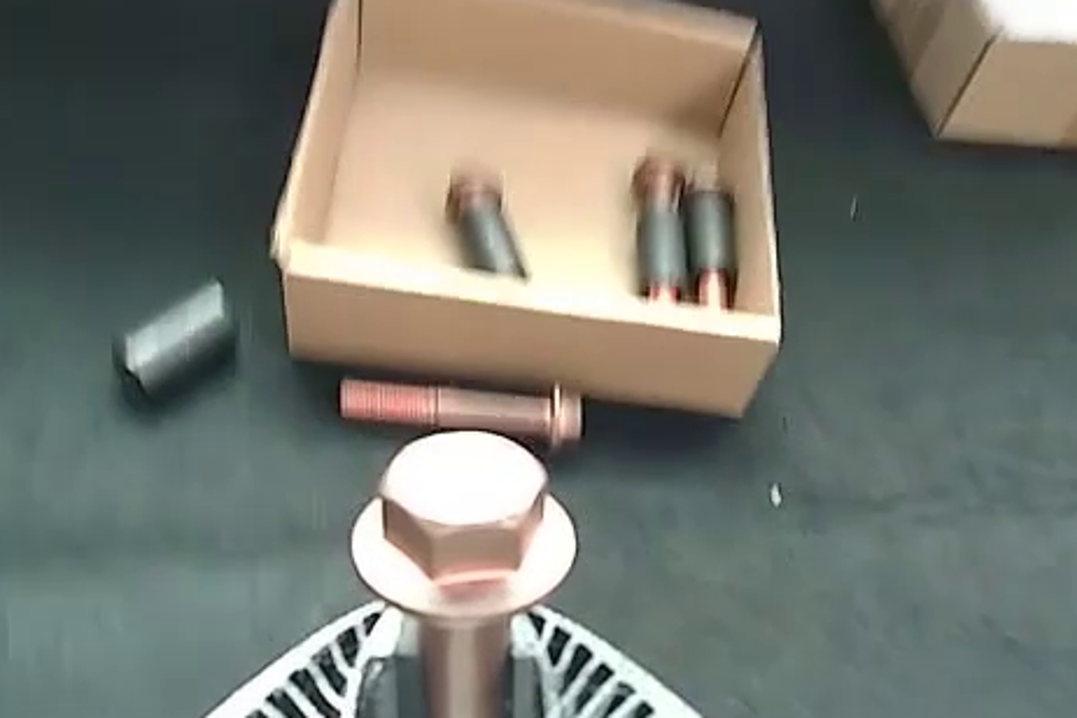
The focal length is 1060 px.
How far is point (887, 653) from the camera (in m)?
0.33
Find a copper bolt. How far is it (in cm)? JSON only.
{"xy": [548, 420], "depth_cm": 32.5}
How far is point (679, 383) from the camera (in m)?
0.33
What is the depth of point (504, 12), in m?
0.38
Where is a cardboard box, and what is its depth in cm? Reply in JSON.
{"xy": [987, 85], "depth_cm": 44.5}
